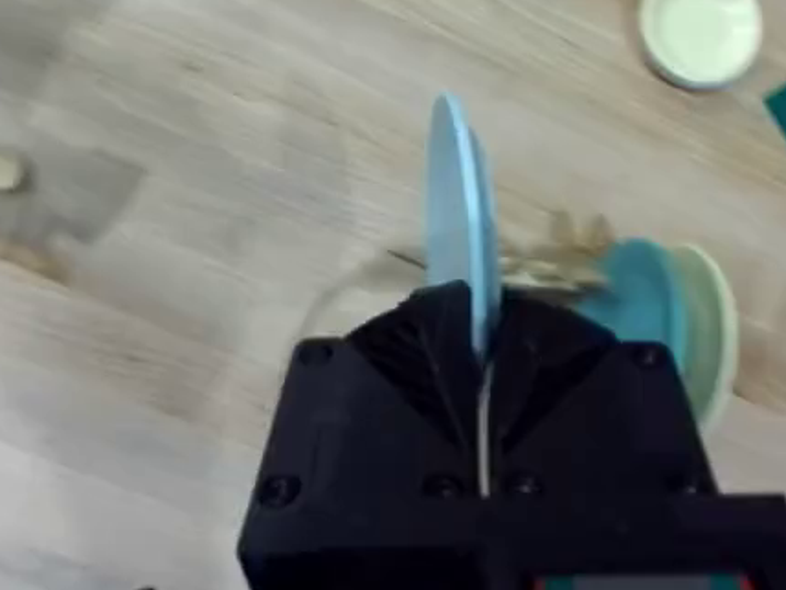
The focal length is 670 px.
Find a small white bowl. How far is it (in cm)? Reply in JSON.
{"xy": [702, 19], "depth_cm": 43.3}
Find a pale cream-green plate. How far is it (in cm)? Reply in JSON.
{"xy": [720, 328], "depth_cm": 31.5}
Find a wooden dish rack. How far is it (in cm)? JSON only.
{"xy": [551, 265], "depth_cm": 41.4}
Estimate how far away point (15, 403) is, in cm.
37.9
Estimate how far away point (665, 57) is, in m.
0.425
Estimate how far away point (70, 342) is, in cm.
38.5
